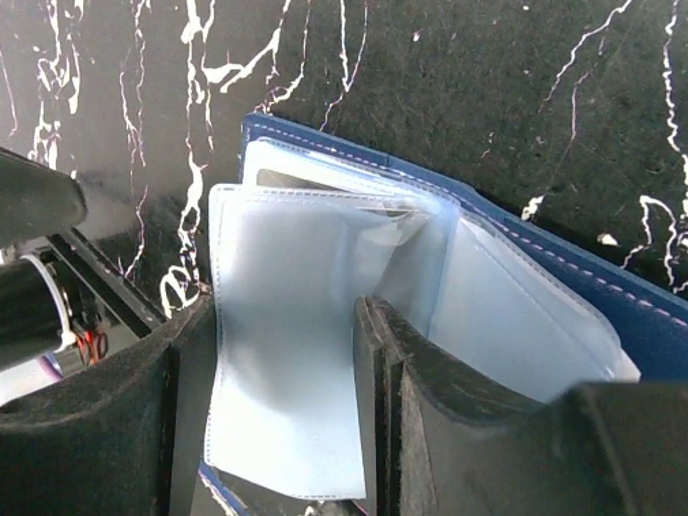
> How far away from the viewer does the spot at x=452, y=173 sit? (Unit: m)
~0.141 m
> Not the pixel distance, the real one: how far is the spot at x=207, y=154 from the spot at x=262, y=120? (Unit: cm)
~3.7 cm
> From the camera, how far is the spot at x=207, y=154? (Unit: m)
~0.206 m
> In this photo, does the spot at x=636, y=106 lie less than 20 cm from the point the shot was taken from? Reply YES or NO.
YES
